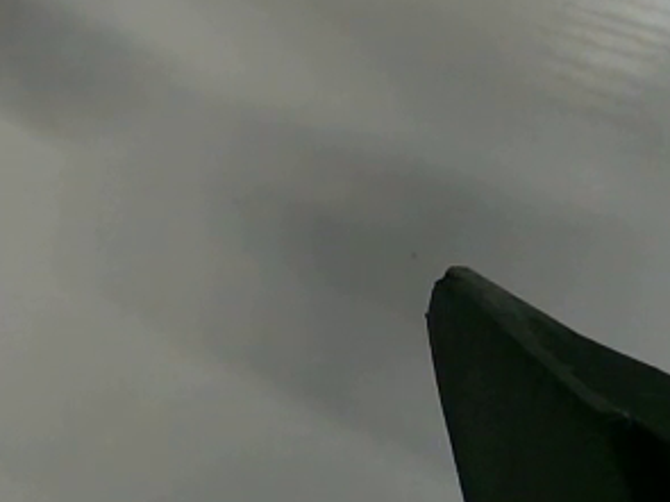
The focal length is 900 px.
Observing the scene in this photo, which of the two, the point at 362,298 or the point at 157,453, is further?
the point at 157,453

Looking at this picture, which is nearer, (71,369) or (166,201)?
(166,201)

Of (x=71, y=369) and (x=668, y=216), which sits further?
(x=71, y=369)

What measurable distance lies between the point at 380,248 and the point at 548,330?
0.565 feet

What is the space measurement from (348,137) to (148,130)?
2.93 inches

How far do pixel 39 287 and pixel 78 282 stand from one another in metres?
0.019

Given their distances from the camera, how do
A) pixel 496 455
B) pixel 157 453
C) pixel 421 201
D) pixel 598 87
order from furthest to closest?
pixel 157 453, pixel 421 201, pixel 598 87, pixel 496 455

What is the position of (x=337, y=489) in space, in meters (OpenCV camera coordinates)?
(0.000, 0.078, 0.308)

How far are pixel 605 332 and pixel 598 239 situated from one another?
0.027 meters

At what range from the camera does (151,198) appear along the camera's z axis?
31.5 cm

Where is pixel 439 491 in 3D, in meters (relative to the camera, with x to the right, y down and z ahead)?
(0.032, 0.075, 0.296)

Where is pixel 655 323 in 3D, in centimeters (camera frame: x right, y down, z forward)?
(8.9, 2.0, 26.6)

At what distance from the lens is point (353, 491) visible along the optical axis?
306 mm

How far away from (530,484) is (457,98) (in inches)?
6.97

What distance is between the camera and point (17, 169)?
13.11 inches

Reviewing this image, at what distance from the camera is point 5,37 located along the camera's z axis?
32.6 cm

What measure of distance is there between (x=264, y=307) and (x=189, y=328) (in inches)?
1.21

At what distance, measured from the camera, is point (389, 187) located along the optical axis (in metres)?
0.285

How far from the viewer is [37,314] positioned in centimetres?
34.0

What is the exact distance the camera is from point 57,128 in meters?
0.324

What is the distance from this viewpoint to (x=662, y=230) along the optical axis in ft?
0.856

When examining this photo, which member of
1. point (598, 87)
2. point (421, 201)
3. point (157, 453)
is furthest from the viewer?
point (157, 453)

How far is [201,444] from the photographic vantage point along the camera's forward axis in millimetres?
323
